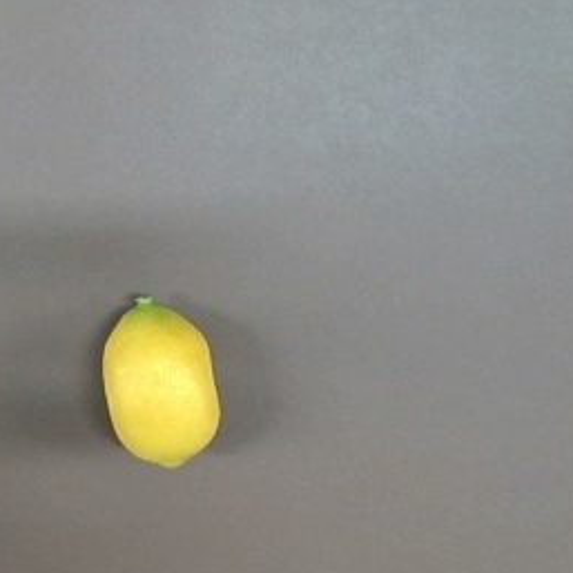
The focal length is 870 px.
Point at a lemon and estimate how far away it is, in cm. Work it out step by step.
Position in the image: (161, 395)
Endpoints: (145, 296), (174, 468)
Size in pixels = √((174 − 145)² + (468 − 296)²) = 174 px
Real size ≈ 9.5 cm
Distance = focal length × real size ÷ size in pixels = 870 × 9.5 ÷ 174 = 47.5 cm
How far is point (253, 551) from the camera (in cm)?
52.8
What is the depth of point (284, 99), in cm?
46.0
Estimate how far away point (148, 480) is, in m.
0.517
